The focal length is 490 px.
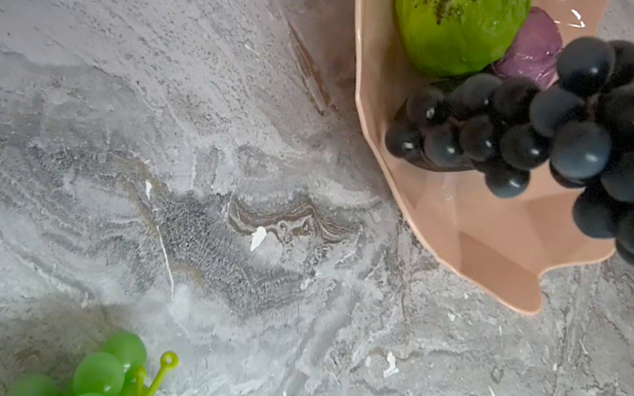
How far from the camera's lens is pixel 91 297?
0.673 feet

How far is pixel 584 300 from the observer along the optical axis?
44.3 centimetres

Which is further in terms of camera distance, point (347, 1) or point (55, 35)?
point (347, 1)

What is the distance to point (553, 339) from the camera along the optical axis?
41.1 cm

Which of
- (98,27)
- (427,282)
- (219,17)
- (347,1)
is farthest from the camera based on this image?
(427,282)

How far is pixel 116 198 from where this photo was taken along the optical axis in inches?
8.37

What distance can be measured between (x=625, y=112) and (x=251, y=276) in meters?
0.171

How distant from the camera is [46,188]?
0.196 m

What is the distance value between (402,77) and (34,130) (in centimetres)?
20.4

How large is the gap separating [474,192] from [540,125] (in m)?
0.143

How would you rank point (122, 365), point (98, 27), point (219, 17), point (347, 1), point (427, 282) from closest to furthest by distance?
point (122, 365), point (98, 27), point (219, 17), point (347, 1), point (427, 282)

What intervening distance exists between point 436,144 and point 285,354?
129 mm

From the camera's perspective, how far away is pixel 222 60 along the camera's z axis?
0.808 feet

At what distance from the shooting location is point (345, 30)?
29.5 cm

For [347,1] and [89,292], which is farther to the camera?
[347,1]

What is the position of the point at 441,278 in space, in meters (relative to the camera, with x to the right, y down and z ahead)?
(0.081, 0.050, 0.336)

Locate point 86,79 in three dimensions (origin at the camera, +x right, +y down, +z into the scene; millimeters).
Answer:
(-102, -48, 206)

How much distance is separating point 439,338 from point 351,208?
10.8cm

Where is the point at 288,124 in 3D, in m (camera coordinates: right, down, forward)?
(-0.017, -0.038, 0.268)

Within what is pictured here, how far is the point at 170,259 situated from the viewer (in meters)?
0.227

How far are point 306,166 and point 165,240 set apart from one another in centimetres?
8.8

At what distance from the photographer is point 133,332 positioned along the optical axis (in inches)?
8.47

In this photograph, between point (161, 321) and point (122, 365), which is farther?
point (161, 321)
